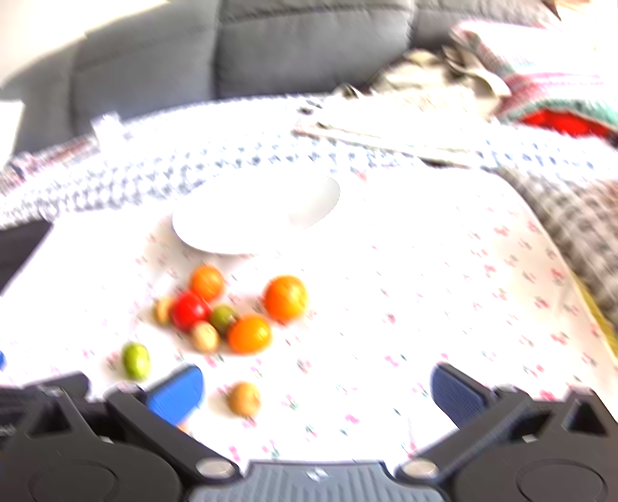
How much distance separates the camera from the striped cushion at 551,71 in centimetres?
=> 50.9
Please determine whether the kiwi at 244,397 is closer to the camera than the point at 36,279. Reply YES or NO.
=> YES
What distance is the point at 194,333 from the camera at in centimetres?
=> 29.4
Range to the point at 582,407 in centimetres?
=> 6.3
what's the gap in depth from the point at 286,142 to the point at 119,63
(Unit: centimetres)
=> 37.5
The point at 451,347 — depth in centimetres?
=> 26.8
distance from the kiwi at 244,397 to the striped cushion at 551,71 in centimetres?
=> 76.6
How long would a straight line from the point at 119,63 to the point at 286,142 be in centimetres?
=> 86.1
